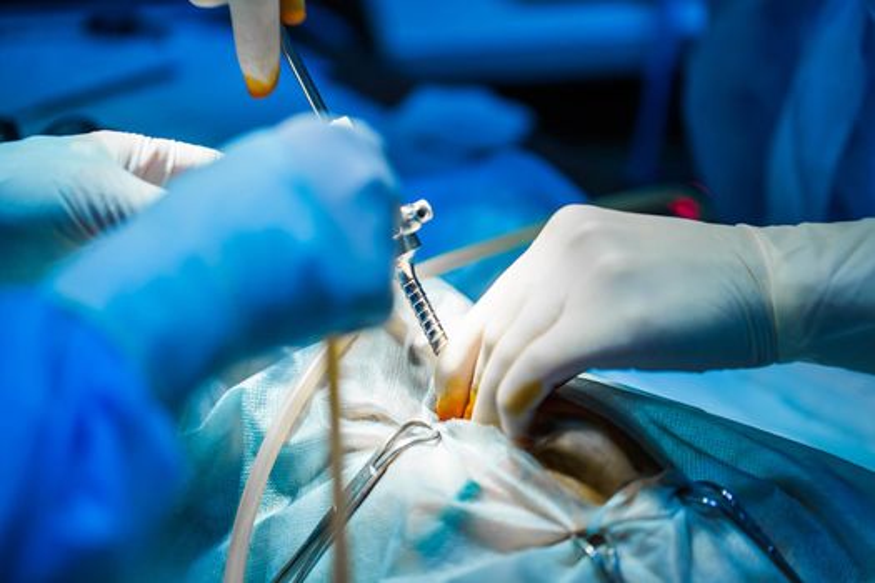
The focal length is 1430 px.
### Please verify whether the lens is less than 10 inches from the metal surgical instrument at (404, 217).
no

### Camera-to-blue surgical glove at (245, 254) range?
about 23.4 inches

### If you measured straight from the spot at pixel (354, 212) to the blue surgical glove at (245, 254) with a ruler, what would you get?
about 2.1 inches

